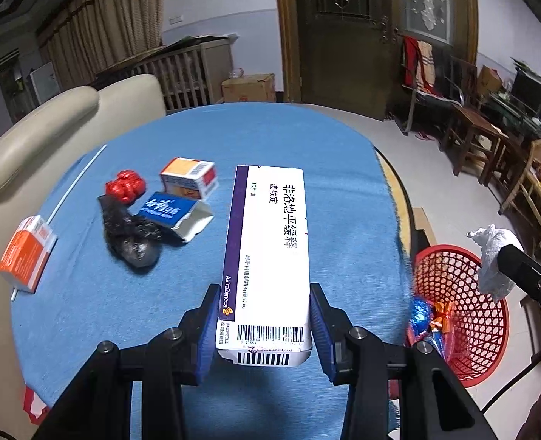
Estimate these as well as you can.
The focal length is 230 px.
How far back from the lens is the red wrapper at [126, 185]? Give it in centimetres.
The red wrapper at [126, 185] sits about 33.8 cm away.

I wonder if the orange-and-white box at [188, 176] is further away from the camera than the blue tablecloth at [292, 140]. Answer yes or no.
no

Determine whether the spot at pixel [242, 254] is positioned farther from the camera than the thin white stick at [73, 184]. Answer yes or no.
no

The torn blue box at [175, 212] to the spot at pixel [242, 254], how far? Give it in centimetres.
Approximately 19.0 cm.

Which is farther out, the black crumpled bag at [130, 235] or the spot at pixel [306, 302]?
The black crumpled bag at [130, 235] sits farther back.

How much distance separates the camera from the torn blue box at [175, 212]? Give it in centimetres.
Somewhere near 27.2 cm.

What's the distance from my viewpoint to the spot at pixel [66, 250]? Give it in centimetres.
Somewhere near 28.9 cm.

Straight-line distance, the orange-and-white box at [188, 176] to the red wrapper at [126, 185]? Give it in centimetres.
My estimate is 13.0 cm.

